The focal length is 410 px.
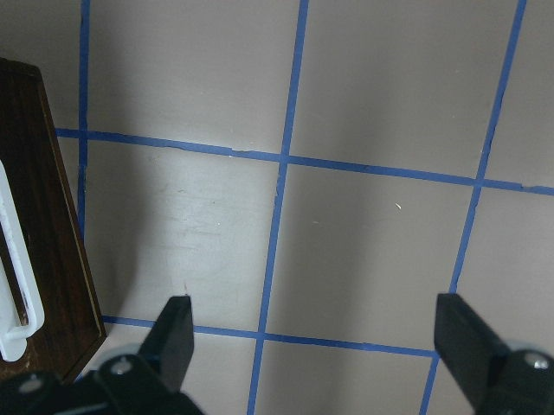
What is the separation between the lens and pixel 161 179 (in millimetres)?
487

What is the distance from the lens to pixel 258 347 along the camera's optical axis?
541mm

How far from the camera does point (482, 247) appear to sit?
1.673ft

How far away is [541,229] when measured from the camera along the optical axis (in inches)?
19.88

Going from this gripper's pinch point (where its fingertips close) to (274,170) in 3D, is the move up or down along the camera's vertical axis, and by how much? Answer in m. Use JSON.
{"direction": "up", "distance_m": 0.081}

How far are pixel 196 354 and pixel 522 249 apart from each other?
443 millimetres

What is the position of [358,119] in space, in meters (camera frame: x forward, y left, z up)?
(0.472, -0.087, 0.101)

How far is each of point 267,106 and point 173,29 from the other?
0.132 metres

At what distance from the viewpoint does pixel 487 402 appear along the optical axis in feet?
0.265

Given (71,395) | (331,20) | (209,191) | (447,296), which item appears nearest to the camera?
(71,395)

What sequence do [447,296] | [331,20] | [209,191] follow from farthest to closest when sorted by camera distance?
[209,191]
[331,20]
[447,296]

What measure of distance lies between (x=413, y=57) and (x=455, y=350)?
1.319 ft

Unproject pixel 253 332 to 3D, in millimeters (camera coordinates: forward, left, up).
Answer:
(535, 41, -167)

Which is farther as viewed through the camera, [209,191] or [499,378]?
[209,191]

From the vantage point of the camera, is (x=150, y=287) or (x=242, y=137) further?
(x=150, y=287)

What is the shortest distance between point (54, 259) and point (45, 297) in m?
0.043

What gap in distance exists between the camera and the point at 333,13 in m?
0.445

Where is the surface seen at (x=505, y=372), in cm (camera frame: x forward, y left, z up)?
(10.0, -5.5, -4.1)

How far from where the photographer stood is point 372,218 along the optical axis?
50.0cm

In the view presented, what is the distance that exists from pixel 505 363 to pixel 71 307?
0.466 meters

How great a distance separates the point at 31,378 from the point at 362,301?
1.535 feet

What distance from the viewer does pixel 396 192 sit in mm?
493

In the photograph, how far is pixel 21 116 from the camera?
412 mm

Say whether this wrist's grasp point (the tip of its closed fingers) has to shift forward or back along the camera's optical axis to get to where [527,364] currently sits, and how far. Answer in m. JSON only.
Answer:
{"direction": "back", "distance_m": 0.060}

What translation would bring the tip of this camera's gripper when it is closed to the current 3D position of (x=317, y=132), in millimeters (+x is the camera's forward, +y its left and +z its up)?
(316, -27, 125)

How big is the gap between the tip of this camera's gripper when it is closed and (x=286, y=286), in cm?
36.7

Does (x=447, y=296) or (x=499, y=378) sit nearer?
(x=499, y=378)
